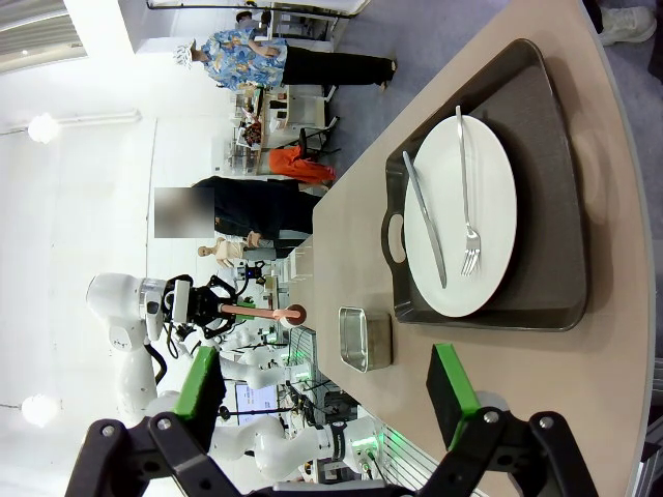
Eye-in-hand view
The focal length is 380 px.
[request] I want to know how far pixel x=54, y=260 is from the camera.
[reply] About 11.7 ft.
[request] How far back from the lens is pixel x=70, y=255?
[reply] About 12.0 ft.
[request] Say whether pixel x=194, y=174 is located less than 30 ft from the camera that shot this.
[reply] Yes.
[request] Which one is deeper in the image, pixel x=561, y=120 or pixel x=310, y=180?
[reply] Pixel x=310, y=180.
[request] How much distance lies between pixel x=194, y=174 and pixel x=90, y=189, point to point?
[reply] About 4.2 ft.
